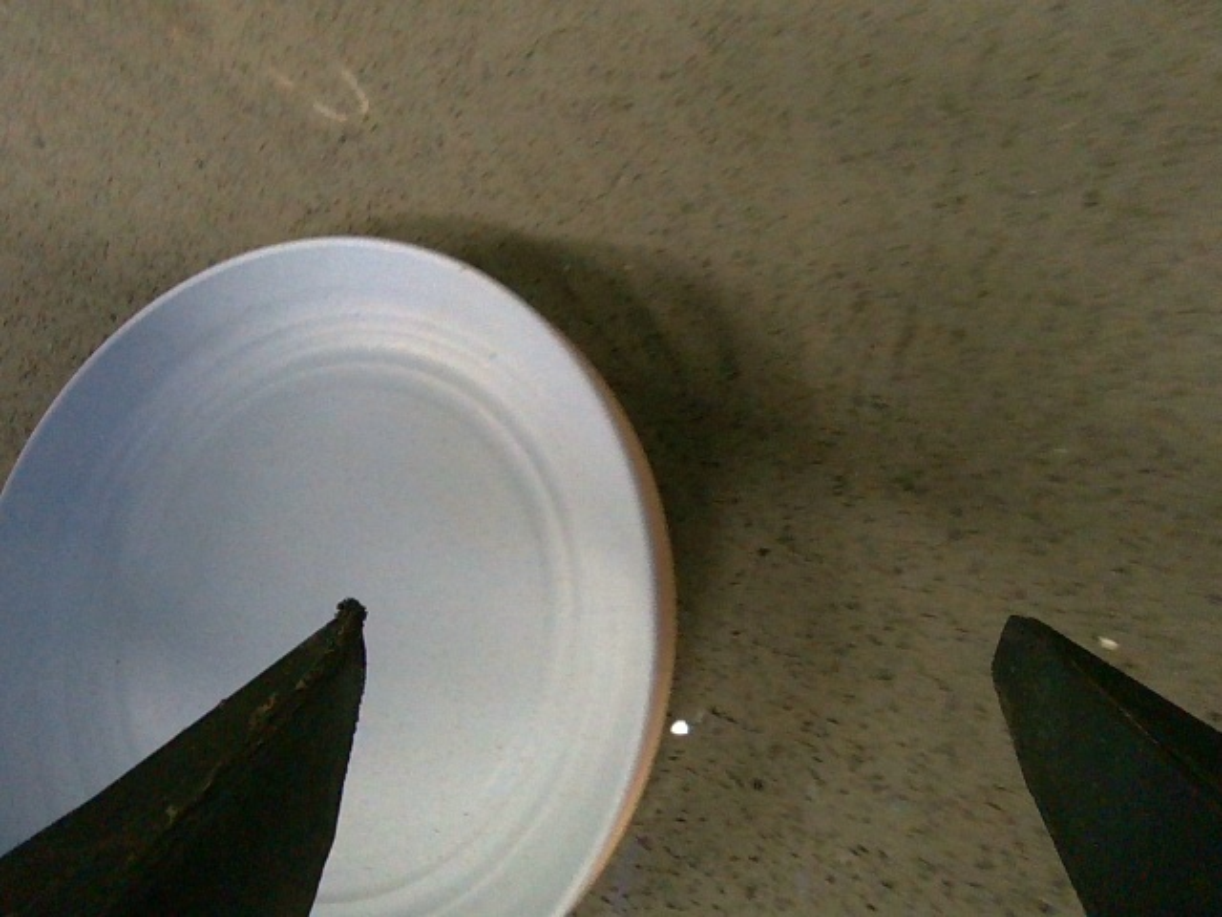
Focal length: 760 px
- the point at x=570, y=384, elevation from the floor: 0.040 metres
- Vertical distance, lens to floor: 0.219 metres
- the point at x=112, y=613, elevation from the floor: 0.025 metres
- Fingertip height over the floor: 0.118 metres
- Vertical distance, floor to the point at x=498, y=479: 0.017 metres
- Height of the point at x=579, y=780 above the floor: 0.024 metres
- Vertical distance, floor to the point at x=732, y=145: 0.000 metres
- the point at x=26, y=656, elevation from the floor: 0.037 metres
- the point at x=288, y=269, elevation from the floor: 0.037 metres
